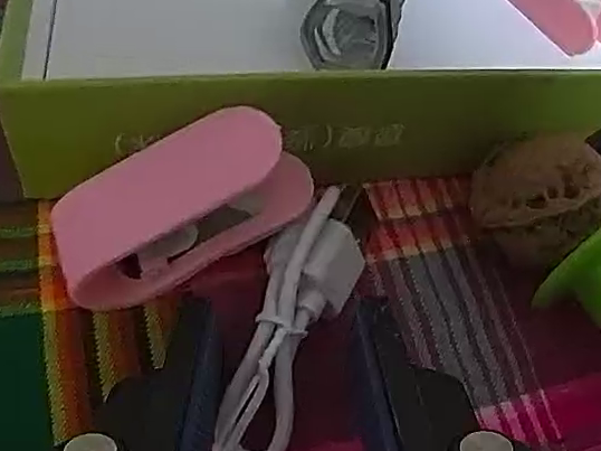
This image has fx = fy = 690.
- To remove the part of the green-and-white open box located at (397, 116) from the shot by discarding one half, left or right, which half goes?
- Right.
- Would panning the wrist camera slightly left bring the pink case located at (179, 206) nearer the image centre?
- Yes.
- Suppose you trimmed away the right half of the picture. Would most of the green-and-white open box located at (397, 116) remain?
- No.
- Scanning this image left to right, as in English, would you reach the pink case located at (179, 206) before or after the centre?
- Before.
